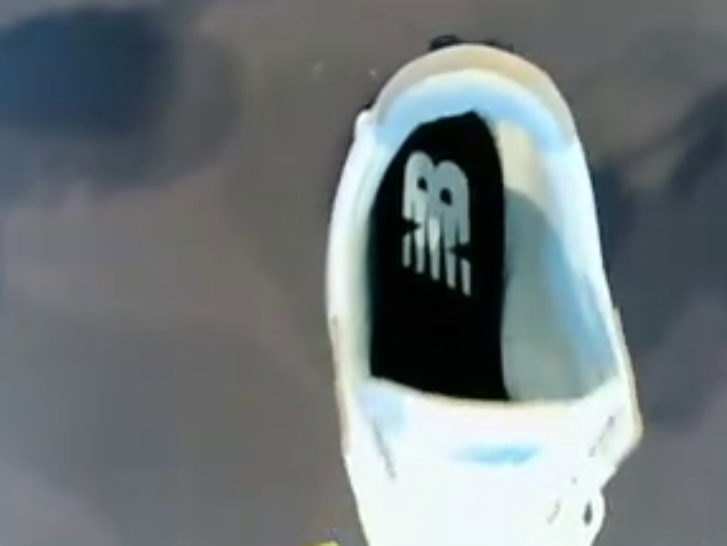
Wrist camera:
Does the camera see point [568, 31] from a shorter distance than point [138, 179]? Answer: Yes
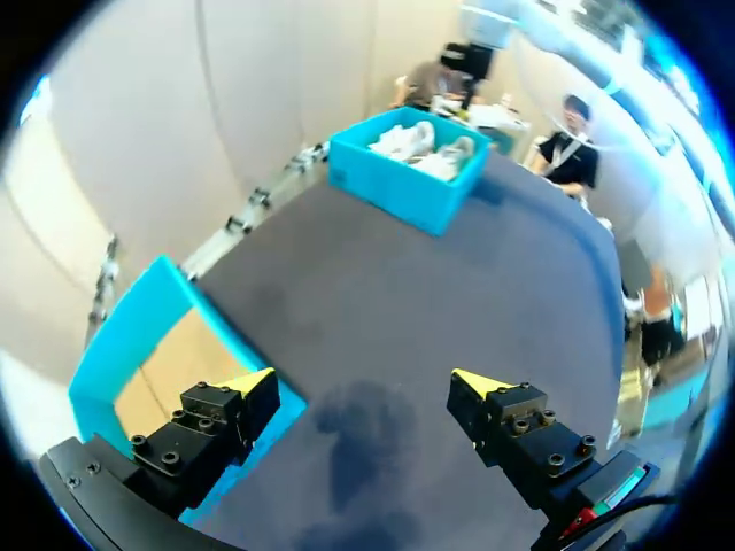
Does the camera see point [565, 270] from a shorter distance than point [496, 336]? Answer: No
